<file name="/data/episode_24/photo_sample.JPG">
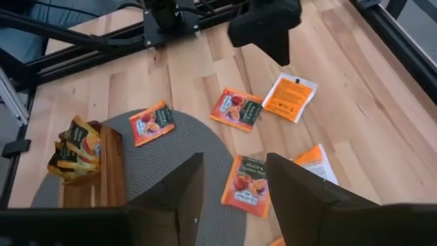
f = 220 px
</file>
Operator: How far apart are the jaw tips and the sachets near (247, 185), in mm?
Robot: ~219 mm
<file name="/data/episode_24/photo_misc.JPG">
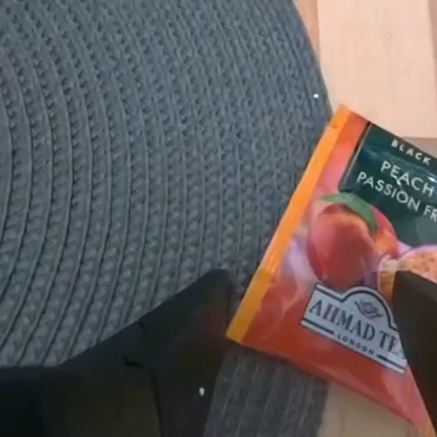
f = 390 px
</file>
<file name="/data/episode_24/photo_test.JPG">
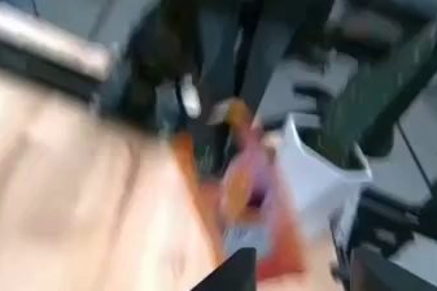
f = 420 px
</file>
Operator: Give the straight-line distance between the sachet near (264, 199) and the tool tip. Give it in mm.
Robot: ~54 mm
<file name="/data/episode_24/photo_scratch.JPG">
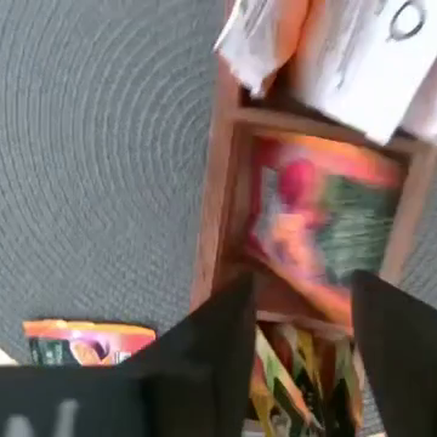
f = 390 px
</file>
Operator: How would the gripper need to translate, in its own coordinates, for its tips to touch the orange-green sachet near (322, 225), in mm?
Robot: right: 10 mm / up: 2 mm / forward: 48 mm
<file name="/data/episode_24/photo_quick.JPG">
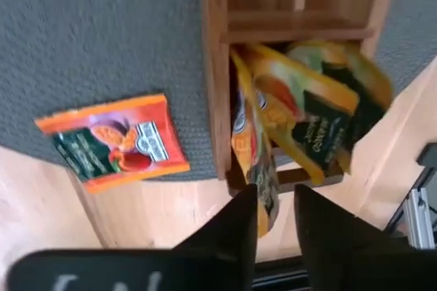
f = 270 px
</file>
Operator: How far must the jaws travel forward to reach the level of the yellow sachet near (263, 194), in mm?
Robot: ~5 mm
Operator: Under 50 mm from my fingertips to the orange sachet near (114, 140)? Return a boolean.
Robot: false
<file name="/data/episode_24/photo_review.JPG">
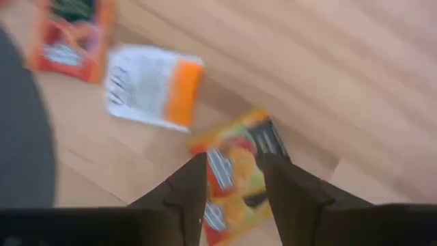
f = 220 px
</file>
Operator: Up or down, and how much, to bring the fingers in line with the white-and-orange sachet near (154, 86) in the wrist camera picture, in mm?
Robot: up: 20 mm
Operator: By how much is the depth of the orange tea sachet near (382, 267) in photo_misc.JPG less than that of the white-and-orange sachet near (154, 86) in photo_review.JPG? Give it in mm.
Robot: 79 mm
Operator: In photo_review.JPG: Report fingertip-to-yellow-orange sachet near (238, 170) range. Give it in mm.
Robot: ~80 mm
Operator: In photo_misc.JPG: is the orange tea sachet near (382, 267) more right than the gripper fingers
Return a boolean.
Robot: true
